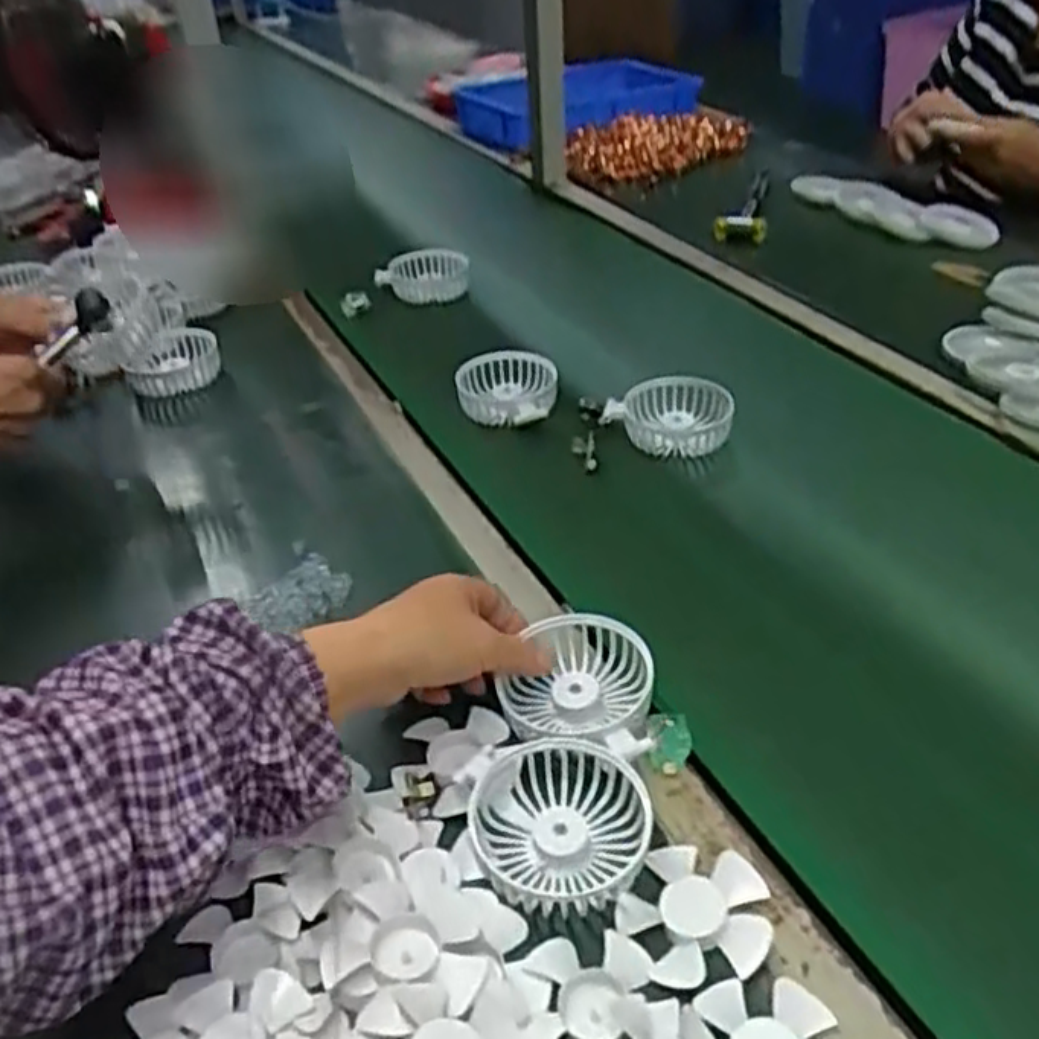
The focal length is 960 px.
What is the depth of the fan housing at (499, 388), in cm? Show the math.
Edge pixels: (455, 388), (558, 388)
Real size ≈ 9.4 cm
Size in the image = 558 − 455 = 103 px
Depth = focal length × real size ÷ size in the image = 960 × 9.4 ÷ 103 = 87.6 cm
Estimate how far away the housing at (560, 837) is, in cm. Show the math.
Edge pixels: (468, 826), (654, 826)
Real size ≈ 9.3 cm
Size in the image = 654 − 468 = 186 px
Depth = focal length × real size ÷ size in the image = 960 × 9.3 ÷ 186 = 48.0 cm
